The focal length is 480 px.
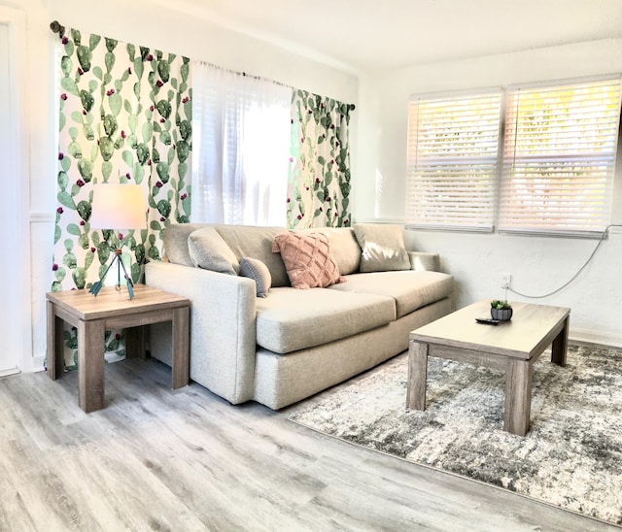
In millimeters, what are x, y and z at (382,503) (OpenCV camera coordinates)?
(251, 835, 1703)

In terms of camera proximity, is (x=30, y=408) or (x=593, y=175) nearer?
(x=30, y=408)

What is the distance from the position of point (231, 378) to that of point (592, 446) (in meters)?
1.68

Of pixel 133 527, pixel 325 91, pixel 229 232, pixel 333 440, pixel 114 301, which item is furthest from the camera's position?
pixel 325 91

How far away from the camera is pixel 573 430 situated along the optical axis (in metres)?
2.27

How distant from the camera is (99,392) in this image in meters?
2.39

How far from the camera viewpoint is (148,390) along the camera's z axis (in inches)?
105

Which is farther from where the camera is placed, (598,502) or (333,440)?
(333,440)

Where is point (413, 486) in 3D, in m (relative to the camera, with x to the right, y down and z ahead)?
(0.38, 0.82, 1.81)

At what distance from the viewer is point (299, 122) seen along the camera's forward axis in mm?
4328

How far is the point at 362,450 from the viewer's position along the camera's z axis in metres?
2.07

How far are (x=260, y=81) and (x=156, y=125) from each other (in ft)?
3.49

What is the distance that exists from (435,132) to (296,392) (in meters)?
3.08

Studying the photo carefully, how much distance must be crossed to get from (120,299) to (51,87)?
1307 mm

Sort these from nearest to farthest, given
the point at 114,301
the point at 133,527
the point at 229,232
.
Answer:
the point at 133,527, the point at 114,301, the point at 229,232

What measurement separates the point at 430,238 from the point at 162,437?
3.27m

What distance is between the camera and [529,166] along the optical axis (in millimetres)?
4133

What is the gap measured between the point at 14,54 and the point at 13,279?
1.25 m

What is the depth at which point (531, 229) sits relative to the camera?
13.6ft

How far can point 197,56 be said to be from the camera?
343cm

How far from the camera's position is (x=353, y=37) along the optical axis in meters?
3.83

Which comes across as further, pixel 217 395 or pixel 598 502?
pixel 217 395

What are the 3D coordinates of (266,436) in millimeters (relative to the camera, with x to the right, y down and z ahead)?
(-198, 764, 2172)
